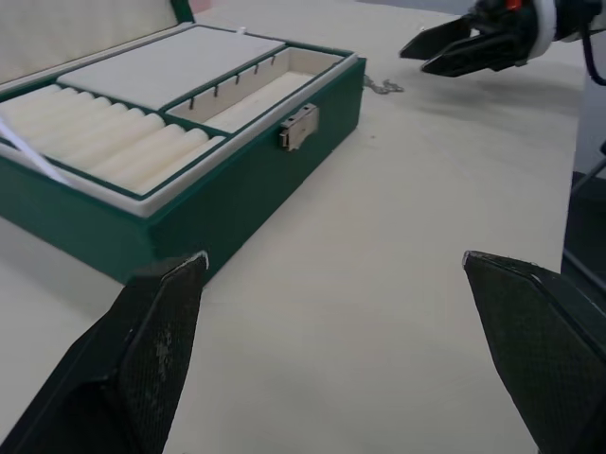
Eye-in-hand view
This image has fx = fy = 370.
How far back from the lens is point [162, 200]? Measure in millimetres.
151

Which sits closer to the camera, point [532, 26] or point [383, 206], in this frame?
point [383, 206]

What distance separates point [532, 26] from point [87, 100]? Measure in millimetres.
339

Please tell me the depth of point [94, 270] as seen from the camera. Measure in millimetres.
197

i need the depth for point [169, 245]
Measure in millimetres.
158

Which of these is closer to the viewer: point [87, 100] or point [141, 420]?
point [141, 420]

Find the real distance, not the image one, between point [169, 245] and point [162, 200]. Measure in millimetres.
20

